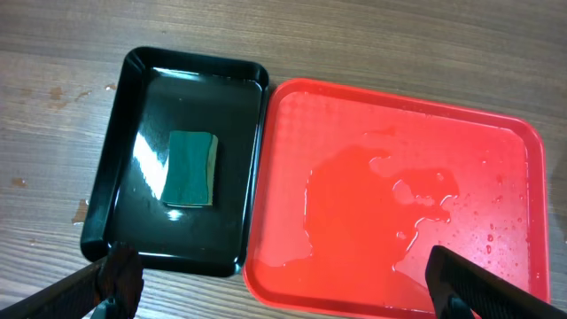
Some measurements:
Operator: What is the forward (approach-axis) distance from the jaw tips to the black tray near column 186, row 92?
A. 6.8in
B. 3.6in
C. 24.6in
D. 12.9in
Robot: D
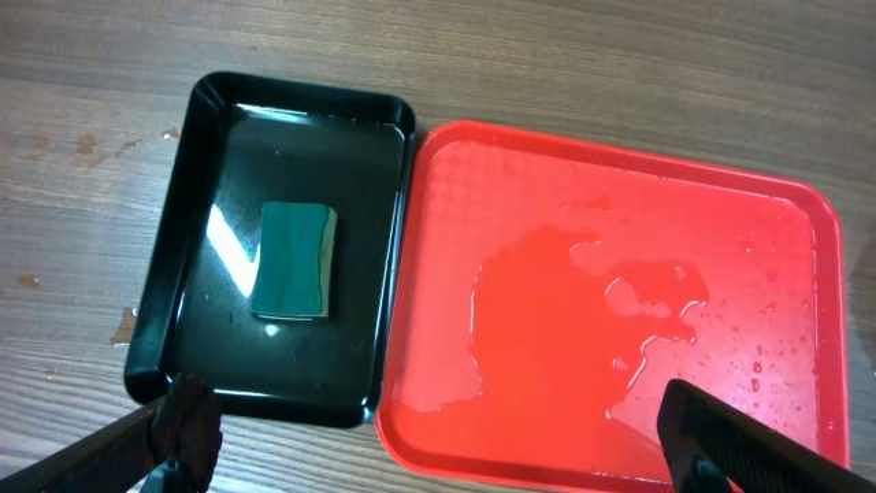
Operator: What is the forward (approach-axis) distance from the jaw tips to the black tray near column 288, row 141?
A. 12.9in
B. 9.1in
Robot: A
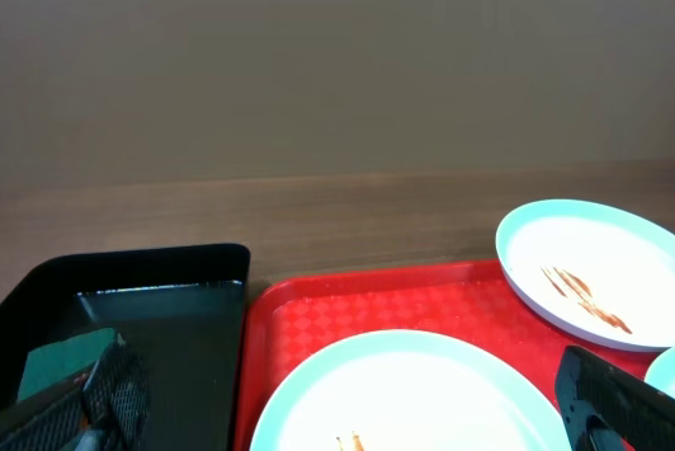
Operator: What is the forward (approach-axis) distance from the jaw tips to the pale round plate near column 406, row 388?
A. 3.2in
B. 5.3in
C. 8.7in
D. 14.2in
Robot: B
